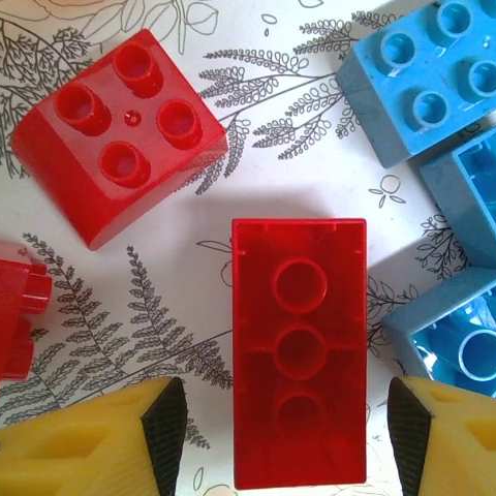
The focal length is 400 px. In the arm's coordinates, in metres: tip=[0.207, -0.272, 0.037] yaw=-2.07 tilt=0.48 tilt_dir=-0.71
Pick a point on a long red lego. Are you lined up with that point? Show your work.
Long red lego: pixel (299, 351)
Where the gripper would land: (287, 395)
Offset right in the picture ≈ 0.002 m
Offset up in the picture ≈ 0.010 m
Picture right, in the arm's axes = (cos(yaw), sin(yaw)) = (cos(-2.07), sin(-2.07)) = (-0.479, -0.878)
Picture up, in the arm's axes = (-sin(yaw), cos(yaw)) = (0.878, -0.479)
Move = offset right * picture right + offset up * picture up = 0.002 * (-0.479, -0.878) + 0.010 * (0.878, -0.479) = (0.008, -0.007) m
Target = tip + move = (0.207, -0.272) + (0.008, -0.007) = (0.215, -0.279) m
Length of the move = sqrt(0.008^2 + (-0.007)^2) = 0.011 m
Lined up (within 0.02 m)? 0.011 < 0.02, so yes
